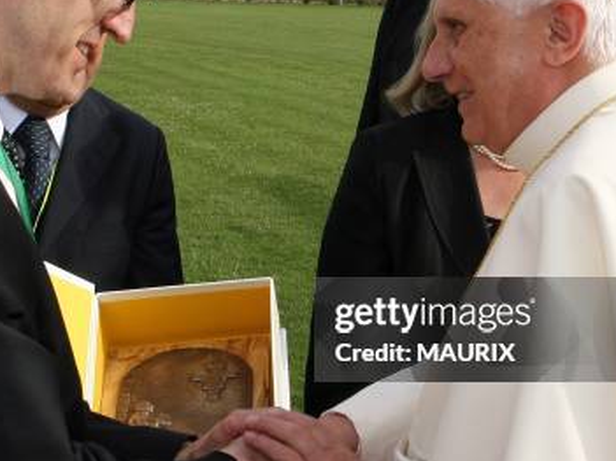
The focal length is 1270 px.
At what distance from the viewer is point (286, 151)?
52.7 ft

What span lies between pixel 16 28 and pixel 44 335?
1.91 ft

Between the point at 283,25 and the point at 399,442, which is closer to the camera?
the point at 399,442

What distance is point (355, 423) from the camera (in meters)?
3.19

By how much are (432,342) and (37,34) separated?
1785 millimetres

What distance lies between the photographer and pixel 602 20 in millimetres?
2700

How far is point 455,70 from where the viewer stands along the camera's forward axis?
289 cm

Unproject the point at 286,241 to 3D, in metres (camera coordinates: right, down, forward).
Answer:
(-0.19, 0.09, 11.29)

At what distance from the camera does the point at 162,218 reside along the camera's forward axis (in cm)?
440

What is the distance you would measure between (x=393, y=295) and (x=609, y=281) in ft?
5.19

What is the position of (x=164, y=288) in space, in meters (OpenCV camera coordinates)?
(-0.37, 0.15, 3.24)

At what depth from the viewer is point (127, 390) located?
10.7ft

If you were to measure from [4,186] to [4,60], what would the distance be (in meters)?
0.35

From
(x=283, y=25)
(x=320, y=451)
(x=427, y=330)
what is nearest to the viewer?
(x=320, y=451)

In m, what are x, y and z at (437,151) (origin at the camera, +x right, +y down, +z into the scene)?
(0.41, -0.25, 4.04)

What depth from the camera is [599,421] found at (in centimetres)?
236

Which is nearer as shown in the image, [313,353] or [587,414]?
[587,414]

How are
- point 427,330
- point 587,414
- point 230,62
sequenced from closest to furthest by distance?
1. point 587,414
2. point 427,330
3. point 230,62

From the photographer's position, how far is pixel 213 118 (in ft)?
61.5

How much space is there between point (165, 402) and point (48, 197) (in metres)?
1.02

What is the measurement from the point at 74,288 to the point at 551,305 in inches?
49.0

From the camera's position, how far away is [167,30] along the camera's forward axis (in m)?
36.9

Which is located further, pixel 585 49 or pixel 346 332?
pixel 346 332
